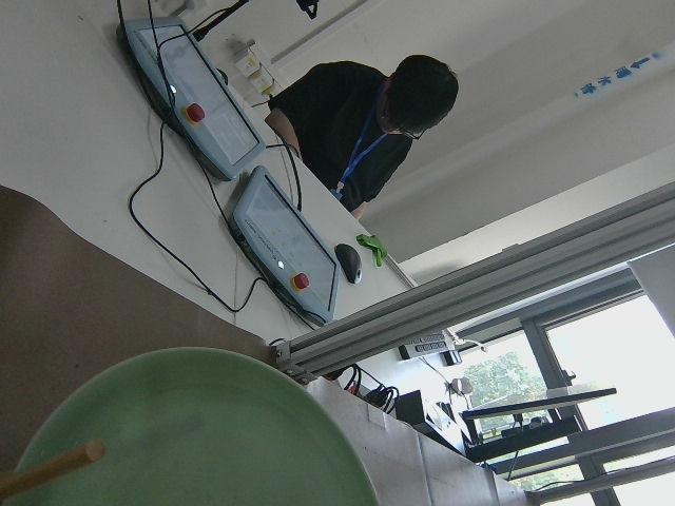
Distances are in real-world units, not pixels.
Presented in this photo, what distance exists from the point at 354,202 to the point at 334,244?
1.530 feet

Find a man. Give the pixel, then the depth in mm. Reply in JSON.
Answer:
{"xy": [364, 117], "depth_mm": 1499}

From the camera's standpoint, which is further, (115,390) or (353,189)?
(353,189)

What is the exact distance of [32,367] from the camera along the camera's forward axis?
35.5 cm

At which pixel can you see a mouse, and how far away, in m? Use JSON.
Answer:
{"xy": [348, 263], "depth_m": 1.209}

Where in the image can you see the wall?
(603, 129)

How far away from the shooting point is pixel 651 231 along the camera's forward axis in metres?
0.46

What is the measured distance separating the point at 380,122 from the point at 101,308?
1.20 metres

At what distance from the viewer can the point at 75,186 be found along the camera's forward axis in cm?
59.3

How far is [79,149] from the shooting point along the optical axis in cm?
62.3

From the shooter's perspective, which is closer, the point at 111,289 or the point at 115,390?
the point at 115,390

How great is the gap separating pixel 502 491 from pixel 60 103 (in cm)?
124.5

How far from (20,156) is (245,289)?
1.238 feet

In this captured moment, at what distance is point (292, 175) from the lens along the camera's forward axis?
1.18 meters

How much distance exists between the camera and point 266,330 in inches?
32.29

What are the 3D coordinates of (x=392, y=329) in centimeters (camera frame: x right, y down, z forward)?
(6.4, 8.6, 56.3)

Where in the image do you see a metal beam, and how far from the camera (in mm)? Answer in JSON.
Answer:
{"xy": [474, 305], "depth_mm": 532}

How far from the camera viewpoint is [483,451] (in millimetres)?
1315

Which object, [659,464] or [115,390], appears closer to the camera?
[115,390]

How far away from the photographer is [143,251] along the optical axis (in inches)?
25.61

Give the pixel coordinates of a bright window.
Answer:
(591, 358)

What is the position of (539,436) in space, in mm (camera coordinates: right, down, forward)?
(517, 467, 1253)
